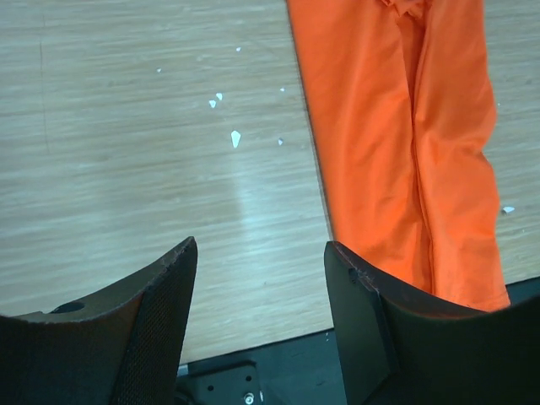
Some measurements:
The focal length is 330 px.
end effector to the orange cloth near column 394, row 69 axial ... 263 millimetres.
fingertip-to-orange cloth lateral offset ... 142 millimetres to the right.
